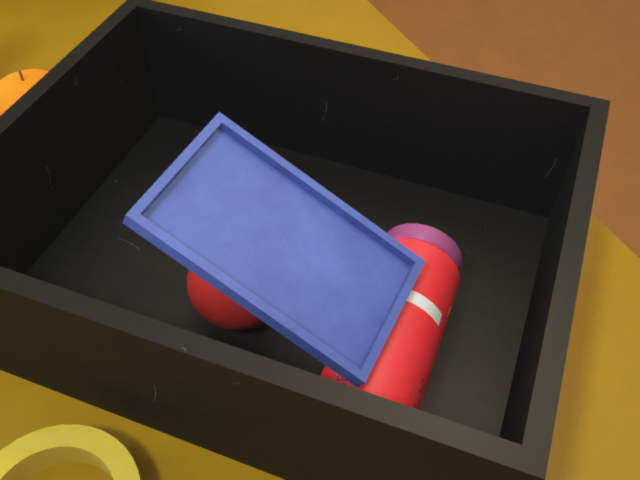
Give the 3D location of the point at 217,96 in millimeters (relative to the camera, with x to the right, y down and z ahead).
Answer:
(-93, -130, 622)

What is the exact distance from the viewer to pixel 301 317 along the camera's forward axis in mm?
405

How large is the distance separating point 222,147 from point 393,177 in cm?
21.8

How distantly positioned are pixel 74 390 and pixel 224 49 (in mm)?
300

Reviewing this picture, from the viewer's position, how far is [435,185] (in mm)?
602

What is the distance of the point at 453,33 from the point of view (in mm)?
2165

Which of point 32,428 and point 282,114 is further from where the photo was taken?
point 282,114

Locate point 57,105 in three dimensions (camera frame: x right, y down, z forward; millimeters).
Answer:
(-199, -102, 520)

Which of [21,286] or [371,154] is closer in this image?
[21,286]

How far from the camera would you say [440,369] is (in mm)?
485

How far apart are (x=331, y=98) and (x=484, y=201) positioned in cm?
15.9

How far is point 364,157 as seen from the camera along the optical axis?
60.9cm

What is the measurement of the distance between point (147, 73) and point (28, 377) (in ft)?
0.96

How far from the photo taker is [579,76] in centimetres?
201.7

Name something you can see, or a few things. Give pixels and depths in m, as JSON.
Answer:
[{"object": "tray", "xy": [280, 247], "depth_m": 0.421}]

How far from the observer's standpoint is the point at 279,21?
0.79 meters

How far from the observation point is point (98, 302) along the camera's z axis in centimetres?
37.8

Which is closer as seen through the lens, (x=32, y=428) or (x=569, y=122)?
(x=32, y=428)
